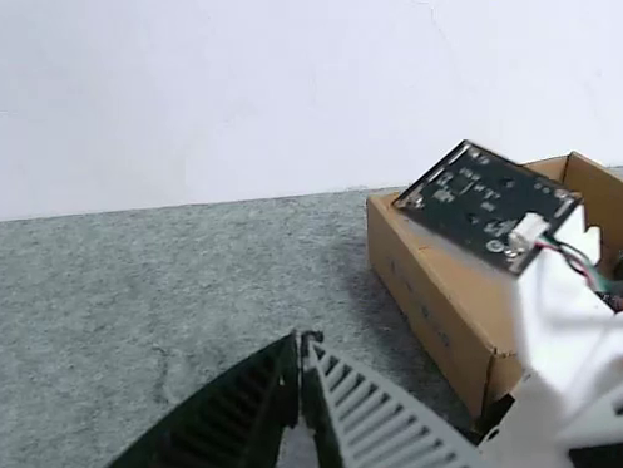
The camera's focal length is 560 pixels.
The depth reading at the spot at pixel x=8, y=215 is 48.1 centimetres.
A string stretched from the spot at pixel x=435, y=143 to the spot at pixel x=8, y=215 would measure 35.7 centimetres.
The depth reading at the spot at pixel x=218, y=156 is 46.0 centimetres.
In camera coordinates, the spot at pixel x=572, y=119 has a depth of 45.2 centimetres.
